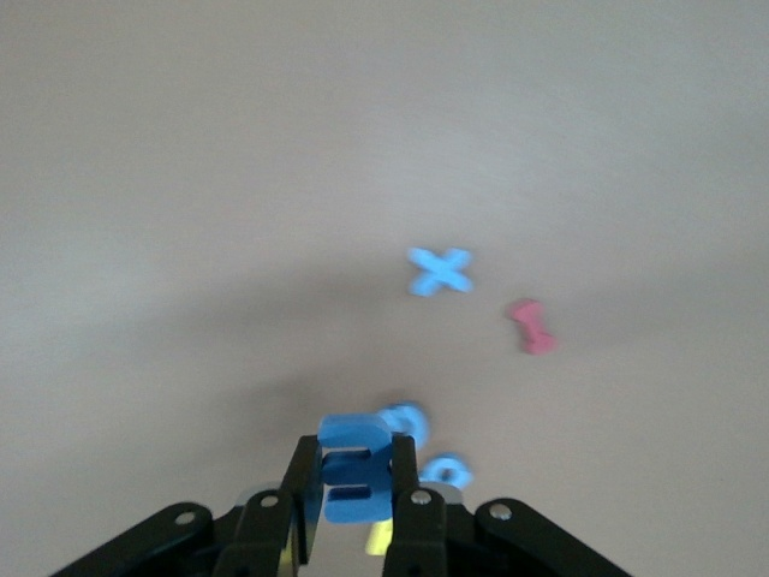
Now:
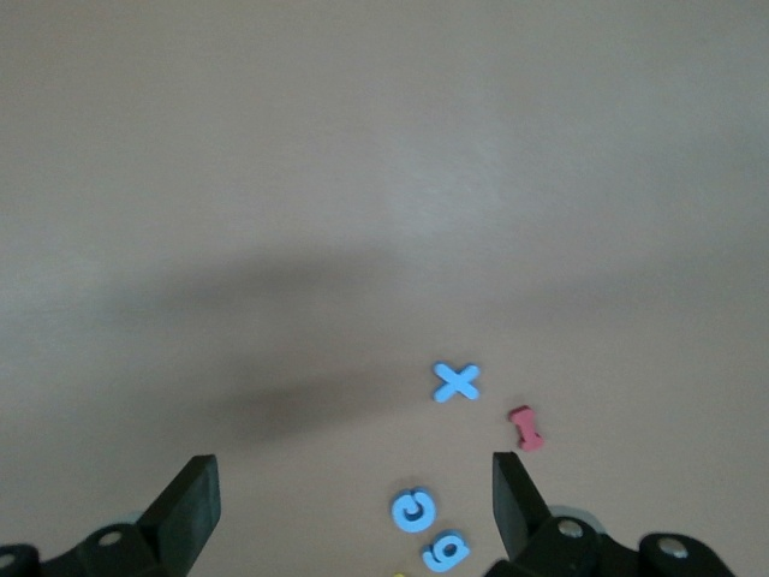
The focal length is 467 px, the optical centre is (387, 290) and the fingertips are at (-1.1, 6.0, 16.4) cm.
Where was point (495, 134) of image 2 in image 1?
out of view
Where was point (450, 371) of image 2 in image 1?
[432, 257]
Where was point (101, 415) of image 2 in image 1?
out of view
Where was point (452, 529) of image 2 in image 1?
[449, 452]
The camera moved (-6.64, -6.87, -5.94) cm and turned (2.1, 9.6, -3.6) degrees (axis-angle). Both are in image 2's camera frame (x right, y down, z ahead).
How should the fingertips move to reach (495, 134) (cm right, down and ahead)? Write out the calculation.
Match in image 1: out of view, so can't triangulate
Estimated depth ≈ 32.9 cm
Right of the camera = (x - centre x) · depth / focal length = (495 - 387) · 32.9 / 467 = 7.6 cm
Down from the camera = (y - centre y) · depth / focal length = (134 - 290) · 32.9 / 467 = -11.0 cm
From the fingertips = (right, down, depth) - fingertips = (7.6, -11.0, 32.9) - (-1.1, 6.0, 16.4) = (8.7, -17.0, 16.5) cm
Between the fingers? no
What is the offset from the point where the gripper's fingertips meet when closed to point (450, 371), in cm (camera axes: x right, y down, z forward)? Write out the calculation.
Match in image 1: (432, 257)
Lens distortion: small
Corrected for the turn = (432, 257) rotated by (-2.1, -9.6, 3.6) degrees = (355, 275)
Disparity in y = 275 - 371 = -96 px
Pixels from centre = 275 - 290 = -15 px
Depth = (focal length · move down - pixels from centre · move ahead) / disparity = (467 · (-6.87) - (-15) · (-5.94)) / (-96) = (-3208.29 - 89.1) / (-96) = -3297.39 / (-96) = 34.3 cm
Right of the camera = (x - centre x) · depth / focal length = (450 - 387) · 34.3 / 467 = 4.6 cm
Down from the camera = (y - centre y) · depth / focal length = (371 - 290) · 34.3 / 467 = 5.9 cm
From the fingertips = (right, down, depth) - fingertips = (4.6, 5.9, 34.3) - (-1.1, 6.0, 16.4) = (5.7, -0.1, 17.9) cm
Between the fingers? no
